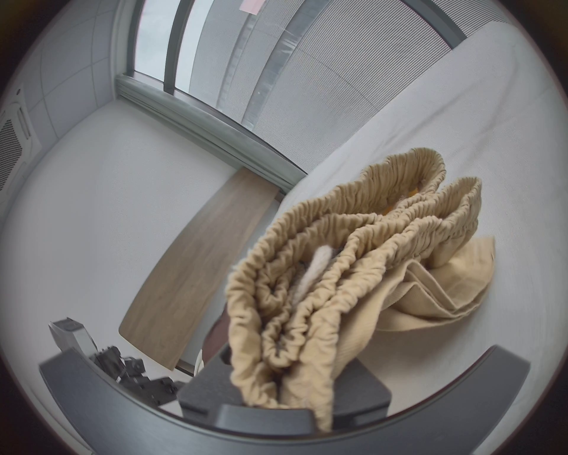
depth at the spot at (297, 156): 110.7 cm
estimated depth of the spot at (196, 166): 113.3 cm
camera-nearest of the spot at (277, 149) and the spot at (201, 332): the spot at (201, 332)
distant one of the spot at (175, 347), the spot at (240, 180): the spot at (240, 180)
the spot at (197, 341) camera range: 67.8 cm
